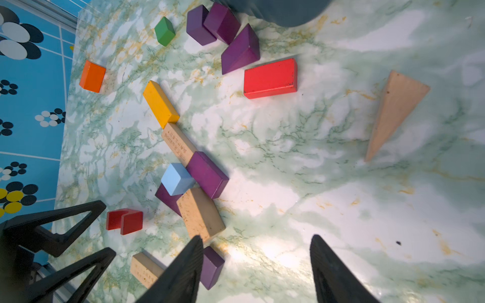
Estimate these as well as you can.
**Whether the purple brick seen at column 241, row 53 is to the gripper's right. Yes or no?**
No.

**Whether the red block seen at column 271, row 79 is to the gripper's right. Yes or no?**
Yes.

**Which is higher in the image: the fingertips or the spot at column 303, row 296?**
The fingertips.

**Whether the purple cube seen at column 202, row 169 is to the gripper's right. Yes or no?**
No.

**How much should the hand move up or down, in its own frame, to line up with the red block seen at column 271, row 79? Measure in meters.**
Up by 0.068 m.

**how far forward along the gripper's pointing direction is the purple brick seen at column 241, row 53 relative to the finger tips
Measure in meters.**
0.162 m.

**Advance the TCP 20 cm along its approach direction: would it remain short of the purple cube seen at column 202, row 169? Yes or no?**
No.

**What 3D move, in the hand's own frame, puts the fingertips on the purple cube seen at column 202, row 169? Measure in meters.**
Left by 0.064 m; down by 0.032 m; forward by 0.119 m.

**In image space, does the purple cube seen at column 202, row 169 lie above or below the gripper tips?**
Above.

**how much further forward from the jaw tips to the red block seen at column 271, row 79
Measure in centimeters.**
13.3 cm.

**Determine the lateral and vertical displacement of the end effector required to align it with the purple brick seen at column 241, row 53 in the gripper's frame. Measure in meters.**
Left by 0.014 m; up by 0.092 m.

